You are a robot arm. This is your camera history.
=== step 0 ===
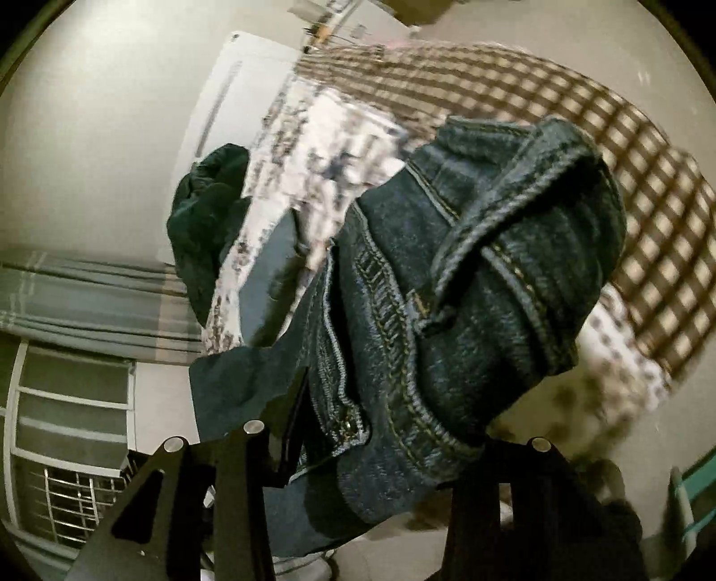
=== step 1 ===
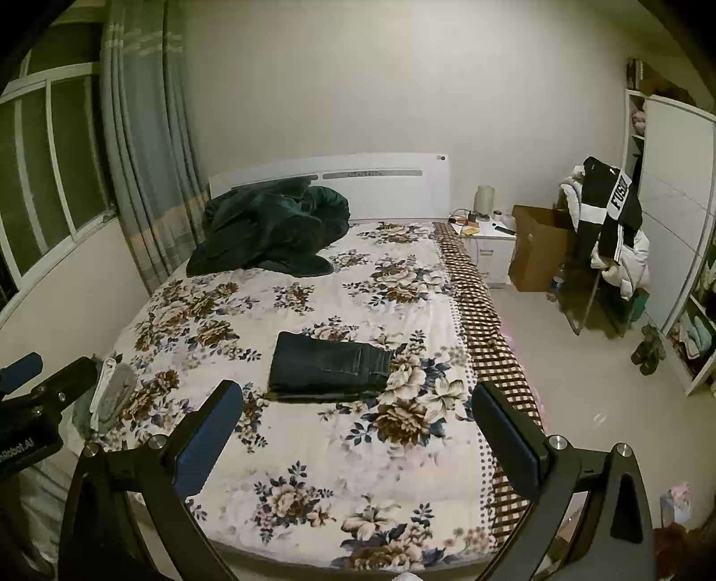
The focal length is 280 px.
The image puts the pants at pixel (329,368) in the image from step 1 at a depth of 0.75 m.
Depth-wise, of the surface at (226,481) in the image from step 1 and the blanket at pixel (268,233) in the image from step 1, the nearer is the surface at (226,481) in the image from step 1.
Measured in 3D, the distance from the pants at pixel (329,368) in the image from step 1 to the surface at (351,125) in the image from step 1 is 1.65 m.
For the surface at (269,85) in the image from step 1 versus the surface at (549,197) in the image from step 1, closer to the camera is the surface at (269,85) in the image from step 1.
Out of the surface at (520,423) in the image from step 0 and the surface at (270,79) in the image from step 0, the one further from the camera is the surface at (270,79) in the image from step 0.
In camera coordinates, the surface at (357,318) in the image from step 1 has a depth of 1.05 m.
